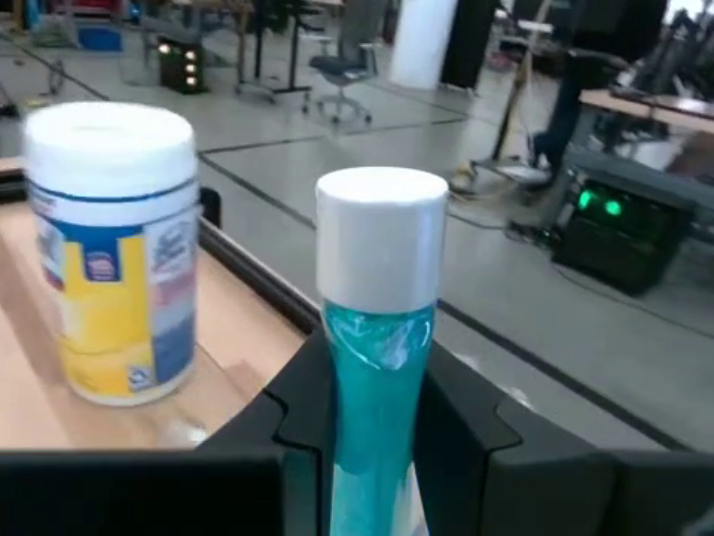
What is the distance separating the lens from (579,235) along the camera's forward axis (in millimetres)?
2746

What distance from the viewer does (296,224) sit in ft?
8.88

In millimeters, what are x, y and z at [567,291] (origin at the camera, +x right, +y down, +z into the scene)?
(1073, 118, 2555)

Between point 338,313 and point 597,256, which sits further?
point 597,256

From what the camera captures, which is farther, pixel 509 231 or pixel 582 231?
pixel 509 231

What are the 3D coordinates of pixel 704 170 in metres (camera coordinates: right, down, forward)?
(1.851, -0.521, 2.707)

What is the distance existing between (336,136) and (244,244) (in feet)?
7.17

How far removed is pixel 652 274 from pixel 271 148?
2652 millimetres

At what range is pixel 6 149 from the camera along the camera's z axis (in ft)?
9.43

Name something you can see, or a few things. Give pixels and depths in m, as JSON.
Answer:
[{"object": "small blue tube", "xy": [375, 349], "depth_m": 0.085}]

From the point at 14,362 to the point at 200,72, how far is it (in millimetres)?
4977

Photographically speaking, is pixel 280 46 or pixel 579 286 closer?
pixel 579 286

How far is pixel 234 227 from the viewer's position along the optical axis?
2543mm

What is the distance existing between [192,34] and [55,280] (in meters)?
5.21

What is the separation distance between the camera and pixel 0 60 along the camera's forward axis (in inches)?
173.91

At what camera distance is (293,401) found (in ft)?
0.23

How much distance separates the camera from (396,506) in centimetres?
9.7

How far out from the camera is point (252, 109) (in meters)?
4.65
